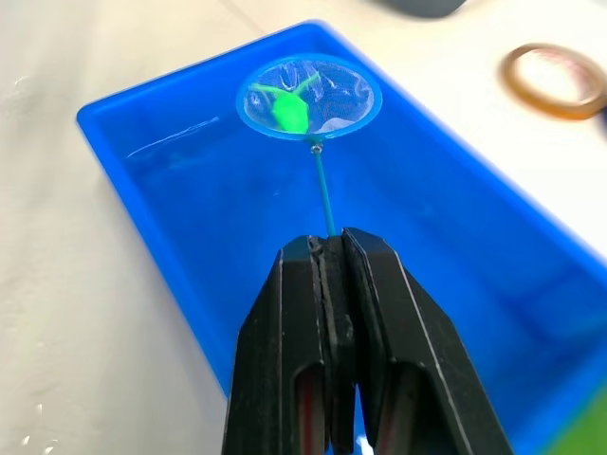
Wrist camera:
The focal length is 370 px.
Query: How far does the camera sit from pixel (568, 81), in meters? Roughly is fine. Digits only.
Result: 0.39
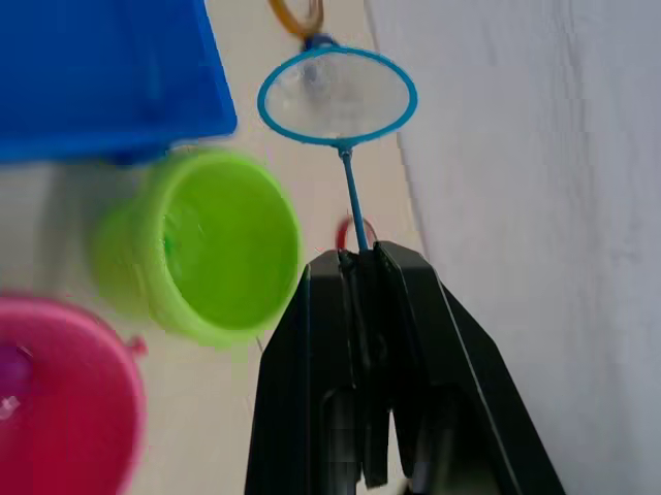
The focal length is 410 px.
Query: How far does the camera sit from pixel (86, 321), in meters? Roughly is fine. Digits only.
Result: 0.17
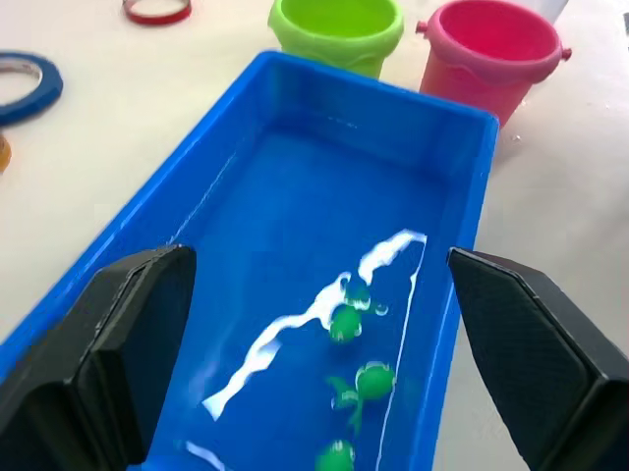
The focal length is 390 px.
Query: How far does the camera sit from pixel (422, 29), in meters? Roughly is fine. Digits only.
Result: 0.32
